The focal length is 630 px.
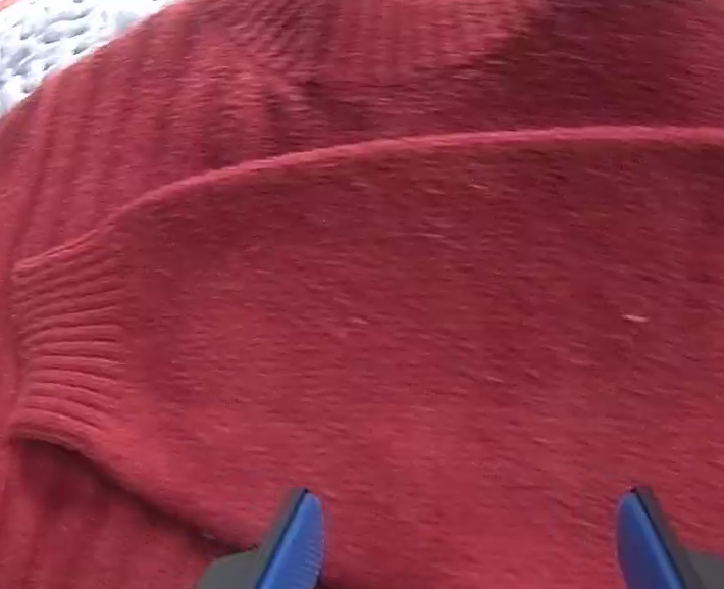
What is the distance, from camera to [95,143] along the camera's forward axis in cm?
28.6

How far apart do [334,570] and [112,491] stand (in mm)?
107

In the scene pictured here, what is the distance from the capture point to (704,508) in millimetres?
147

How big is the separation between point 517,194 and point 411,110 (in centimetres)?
5.0

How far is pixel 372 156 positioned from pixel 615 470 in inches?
4.76

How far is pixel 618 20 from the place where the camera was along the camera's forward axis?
17.1 cm

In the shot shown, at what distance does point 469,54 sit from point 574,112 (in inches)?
1.64

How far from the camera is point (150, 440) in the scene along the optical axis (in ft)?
0.745

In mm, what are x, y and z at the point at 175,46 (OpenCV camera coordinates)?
(-88, -114, 267)

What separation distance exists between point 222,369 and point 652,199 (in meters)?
0.152

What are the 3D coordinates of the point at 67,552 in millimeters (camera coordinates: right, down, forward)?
(-130, 103, 233)

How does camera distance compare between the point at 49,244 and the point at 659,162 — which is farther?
the point at 49,244

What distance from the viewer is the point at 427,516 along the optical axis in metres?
0.179

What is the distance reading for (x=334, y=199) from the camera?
206 millimetres

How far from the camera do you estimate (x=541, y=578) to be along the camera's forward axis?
0.162 meters

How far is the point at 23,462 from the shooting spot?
25.6 centimetres

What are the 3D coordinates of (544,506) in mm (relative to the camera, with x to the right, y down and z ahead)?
(51, 60, 167)

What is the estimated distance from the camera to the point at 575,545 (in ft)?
0.525

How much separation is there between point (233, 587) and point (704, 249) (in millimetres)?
146

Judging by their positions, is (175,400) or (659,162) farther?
(175,400)

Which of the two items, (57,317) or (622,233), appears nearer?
(622,233)
